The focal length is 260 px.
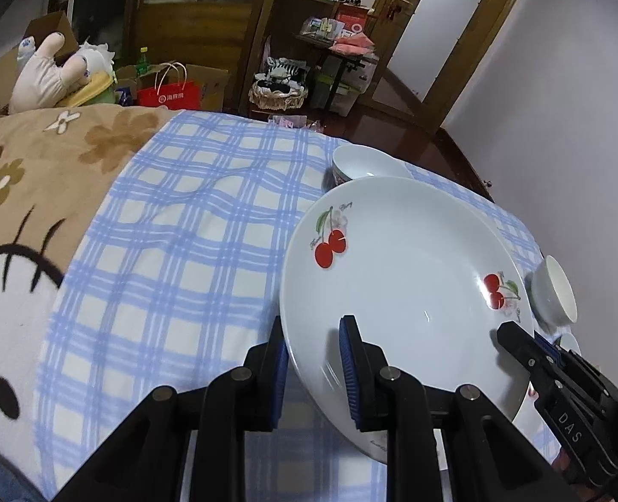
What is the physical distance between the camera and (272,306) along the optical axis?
225 millimetres

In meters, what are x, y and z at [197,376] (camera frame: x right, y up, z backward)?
(-0.086, -0.096, -0.173)

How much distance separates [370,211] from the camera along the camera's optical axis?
0.171 m

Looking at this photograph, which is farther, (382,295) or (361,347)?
(382,295)

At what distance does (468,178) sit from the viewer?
158.2 centimetres

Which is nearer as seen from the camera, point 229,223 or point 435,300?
point 435,300

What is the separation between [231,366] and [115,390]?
0.104m

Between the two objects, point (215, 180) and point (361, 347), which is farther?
point (215, 180)

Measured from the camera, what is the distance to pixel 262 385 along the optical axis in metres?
0.075

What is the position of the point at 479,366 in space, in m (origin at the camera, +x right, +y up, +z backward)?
(0.117, -0.079, -0.140)

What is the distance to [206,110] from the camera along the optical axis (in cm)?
94.3

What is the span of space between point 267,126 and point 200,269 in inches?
10.81

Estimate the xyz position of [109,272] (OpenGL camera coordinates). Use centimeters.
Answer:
(-18.9, -1.9, -19.5)

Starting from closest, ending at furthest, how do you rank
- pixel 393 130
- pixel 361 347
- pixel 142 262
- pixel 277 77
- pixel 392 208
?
pixel 361 347 → pixel 392 208 → pixel 142 262 → pixel 277 77 → pixel 393 130

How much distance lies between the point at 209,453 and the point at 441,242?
19.4 centimetres

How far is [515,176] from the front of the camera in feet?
3.864

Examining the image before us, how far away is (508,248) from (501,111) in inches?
62.04

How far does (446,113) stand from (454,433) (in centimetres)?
233.3

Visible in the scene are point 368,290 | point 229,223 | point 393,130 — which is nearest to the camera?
point 368,290

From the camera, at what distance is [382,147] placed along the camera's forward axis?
1448 millimetres

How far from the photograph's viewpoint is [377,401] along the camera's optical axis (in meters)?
0.068

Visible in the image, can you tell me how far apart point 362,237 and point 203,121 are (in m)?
0.342

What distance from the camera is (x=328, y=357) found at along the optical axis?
122mm
